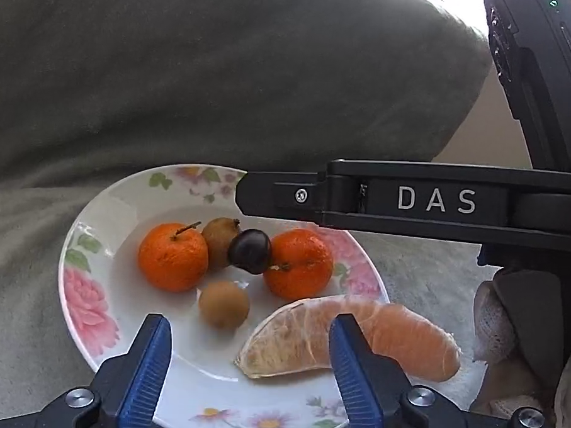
In the real scene, the floral plate at (x=207, y=403) and the grey blanket at (x=4, y=50) are separated by 23.0 centimetres, point to point.
Measured across, the small brown fruit at (x=225, y=306) comes to 2.6 centimetres.
Looking at the grey blanket at (x=4, y=50) and the floral plate at (x=207, y=403), the camera sits closer to the floral plate.
